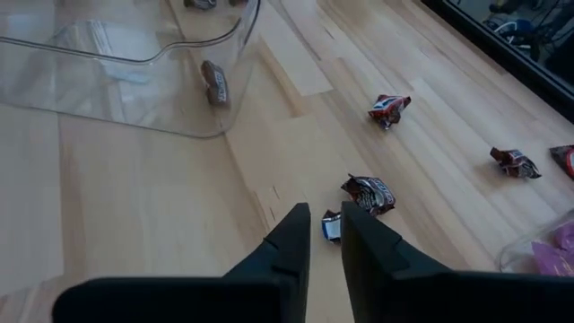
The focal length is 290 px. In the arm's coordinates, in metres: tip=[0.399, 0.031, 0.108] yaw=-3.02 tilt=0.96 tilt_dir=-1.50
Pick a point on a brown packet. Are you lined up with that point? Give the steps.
Brown packet: at (212, 72)
Where the gripper would land if lowered straight down: (292, 284)
Offset right in the picture ≈ -0.083 m
Offset up in the picture ≈ 0.189 m
Picture right, in the arm's axes = (cos(yaw), sin(yaw)) = (cos(-3.02), sin(-3.02)) = (-0.993, -0.121)
Picture up, in the arm's axes = (-sin(yaw), cos(yaw)) = (0.121, -0.993)
Move = offset right × picture right + offset up × picture up = -0.083 × (-0.993, -0.121) + 0.189 × (0.121, -0.993) = (0.105, -0.178) m
New position = tip + move = (0.399, 0.031) + (0.105, -0.178) = (0.504, -0.147) m
Length of the move = √(0.105² + (-0.178)²) = 0.207 m
Lined up (within 0.02 m)? 0.207 ≥ 0.02, so no
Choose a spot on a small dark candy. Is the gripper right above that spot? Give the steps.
Small dark candy: at (518, 167)
Where the gripper would land if lowered straight down: (292, 284)
Offset right in the picture ≈ 0.208 m
Offset up in the picture ≈ 0.104 m
Picture right, in the arm's axes = (cos(yaw), sin(yaw)) = (cos(-3.02), sin(-3.02)) = (-0.993, -0.121)
Picture up, in the arm's axes = (-sin(yaw), cos(yaw)) = (0.121, -0.993)
Move = offset right × picture right + offset up × picture up = 0.208 × (-0.993, -0.121) + 0.104 × (0.121, -0.993) = (-0.194, -0.128) m
New position = tip + move = (0.399, 0.031) + (-0.194, -0.128) = (0.205, -0.097) m
Length of the move = √((-0.194)² + (-0.128)²) = 0.232 m
Lined up (within 0.02 m)? 0.232 ≥ 0.02, so no
